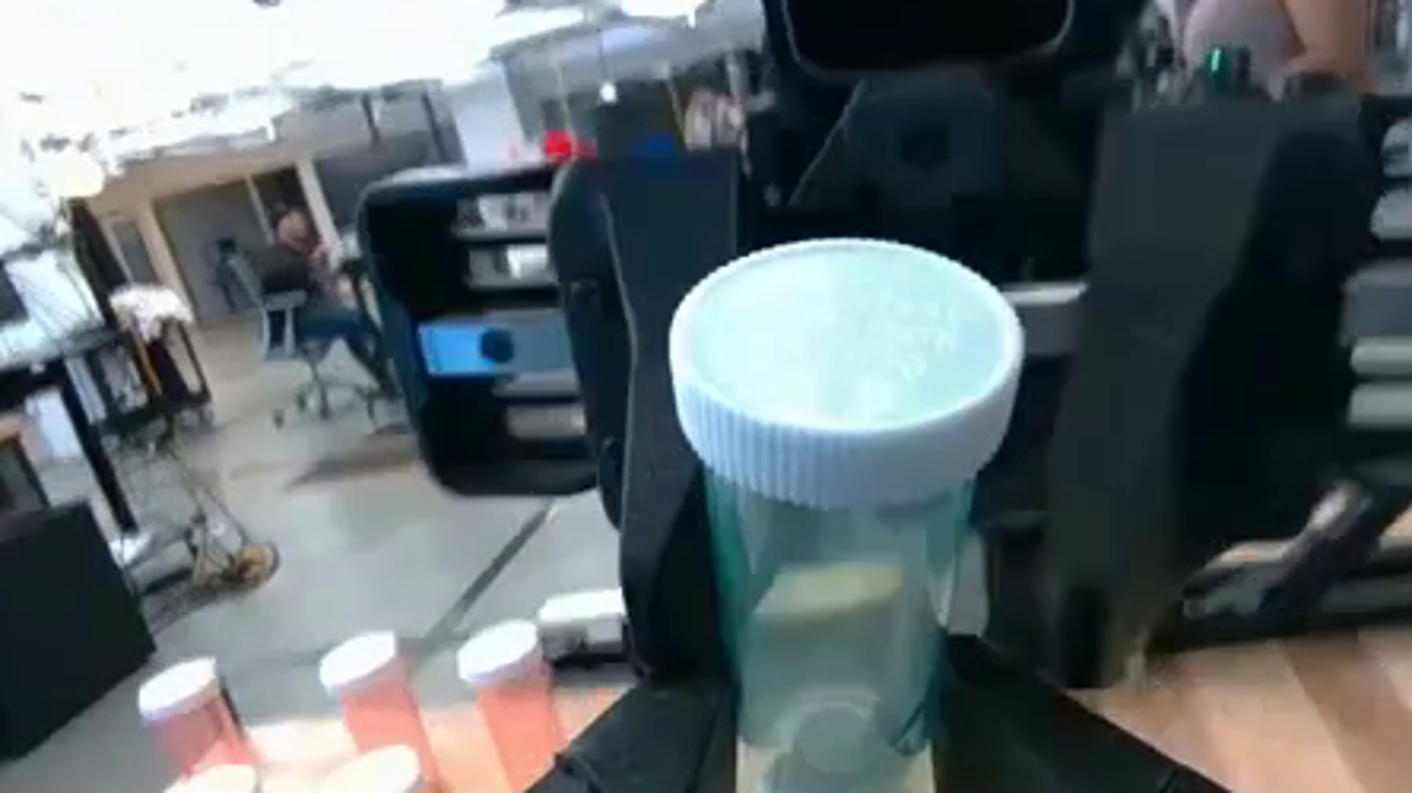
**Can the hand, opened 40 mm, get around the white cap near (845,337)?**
Yes.

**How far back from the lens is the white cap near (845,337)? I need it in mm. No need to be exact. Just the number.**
80

